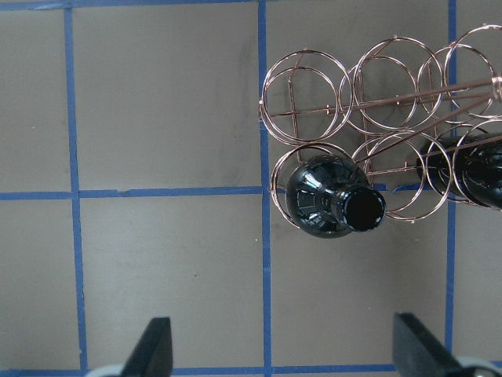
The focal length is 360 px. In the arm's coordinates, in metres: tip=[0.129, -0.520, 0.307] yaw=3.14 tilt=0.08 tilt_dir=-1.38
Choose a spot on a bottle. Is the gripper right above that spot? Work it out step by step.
Bottle: at (332, 200)
Going straight down, the gripper lands at: (267, 231)
Error right in the image ≈ 0.040 m
Error up in the image ≈ 0.049 m
Image right, in the arm's axes = (cos(yaw), sin(yaw)) = (cos(3.14), sin(3.14)) = (-1.000, 0.002)
Image up, in the arm's axes = (-sin(yaw), cos(yaw)) = (-0.002, -1.000)
Move = error right × image right + error up × image up = 0.040 × (-1.000, 0.002) + 0.049 × (-0.002, -1.000) = (-0.040, -0.049) m
Goal = tip + move = (0.129, -0.520) + (-0.040, -0.049) = (0.089, -0.569) m
Distance to move = √((-0.040)² + (-0.049)²) = 0.063 m
Lined up (within 0.02 m)? 0.063 ≥ 0.02, so no
